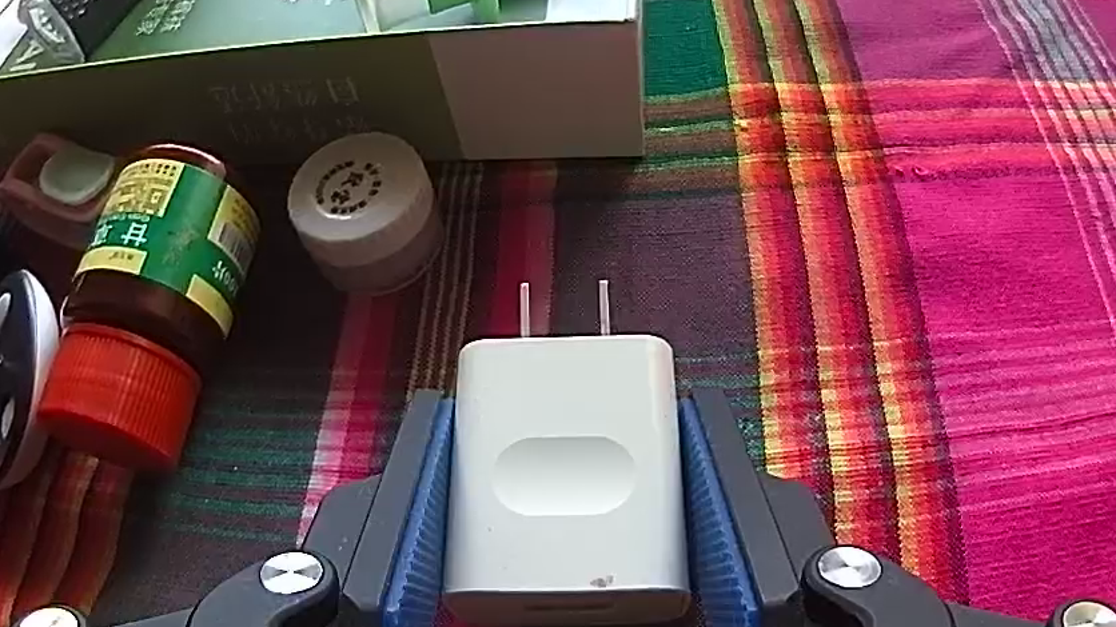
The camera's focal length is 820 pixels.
### I need the width of the small white jar.
Options: 2.6 centimetres | 1.3 centimetres
2.6 centimetres

### How much distance separates the camera from the white plastic plug-in charger?
Options: 19.1 centimetres | 10.7 centimetres
10.7 centimetres

